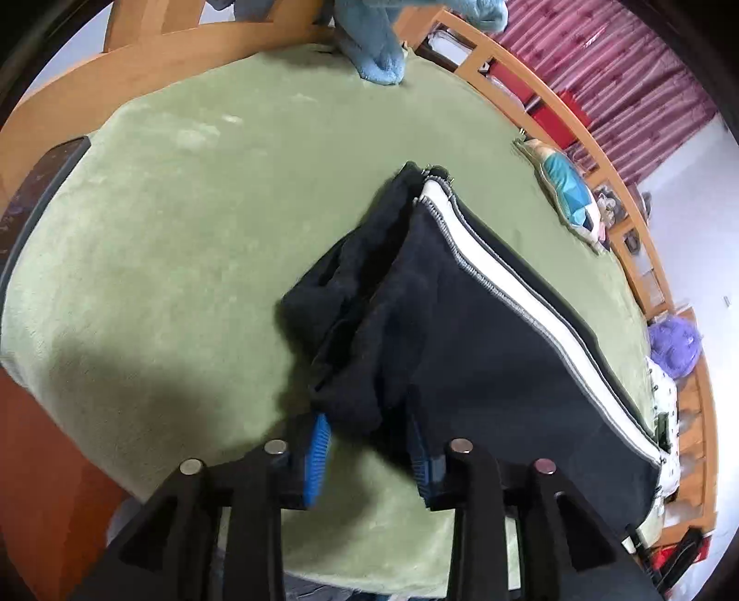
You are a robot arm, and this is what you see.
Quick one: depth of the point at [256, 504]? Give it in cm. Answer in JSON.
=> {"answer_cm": 5.3}
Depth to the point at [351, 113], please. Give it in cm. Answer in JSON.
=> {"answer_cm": 25.4}
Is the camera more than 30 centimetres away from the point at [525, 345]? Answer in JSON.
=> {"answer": false}
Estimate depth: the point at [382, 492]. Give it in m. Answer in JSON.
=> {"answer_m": 0.120}
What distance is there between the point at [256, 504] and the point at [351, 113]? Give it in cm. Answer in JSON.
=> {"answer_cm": 34.0}
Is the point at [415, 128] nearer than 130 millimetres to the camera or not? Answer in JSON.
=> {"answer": false}
